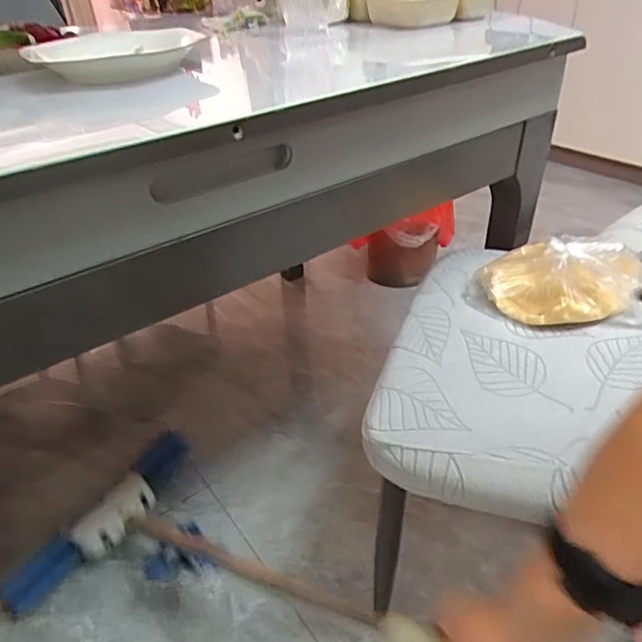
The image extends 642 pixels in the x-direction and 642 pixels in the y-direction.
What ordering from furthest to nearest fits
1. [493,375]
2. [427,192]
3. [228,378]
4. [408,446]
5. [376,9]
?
[228,378], [376,9], [427,192], [493,375], [408,446]

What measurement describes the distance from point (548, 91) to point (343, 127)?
0.37 metres

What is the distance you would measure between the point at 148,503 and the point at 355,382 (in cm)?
53.2

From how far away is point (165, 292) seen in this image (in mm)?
499

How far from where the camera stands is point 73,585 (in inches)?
33.27

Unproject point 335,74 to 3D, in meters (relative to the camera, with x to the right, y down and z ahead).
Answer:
(0.026, -0.449, 0.939)

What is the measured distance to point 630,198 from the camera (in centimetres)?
188.8

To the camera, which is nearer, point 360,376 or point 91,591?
point 91,591

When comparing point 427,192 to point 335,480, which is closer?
point 427,192

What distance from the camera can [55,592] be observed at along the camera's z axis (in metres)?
0.83

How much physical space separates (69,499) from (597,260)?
1.02 metres

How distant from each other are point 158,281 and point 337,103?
235 mm

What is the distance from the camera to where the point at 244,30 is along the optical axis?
82.0 cm

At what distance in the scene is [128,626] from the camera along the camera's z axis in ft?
2.63

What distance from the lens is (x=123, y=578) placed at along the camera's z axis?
855mm

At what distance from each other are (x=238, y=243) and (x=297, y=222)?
0.07m

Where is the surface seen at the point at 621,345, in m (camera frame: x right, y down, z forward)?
(0.347, 0.028, 0.594)

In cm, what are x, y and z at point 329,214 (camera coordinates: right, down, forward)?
(1.0, -11.8, 56.9)

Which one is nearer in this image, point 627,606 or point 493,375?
point 627,606

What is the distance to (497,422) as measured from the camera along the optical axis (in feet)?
1.69

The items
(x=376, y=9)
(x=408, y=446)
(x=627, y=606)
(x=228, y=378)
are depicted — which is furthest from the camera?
(x=228, y=378)

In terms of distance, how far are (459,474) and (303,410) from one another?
659 millimetres

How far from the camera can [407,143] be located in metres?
0.59
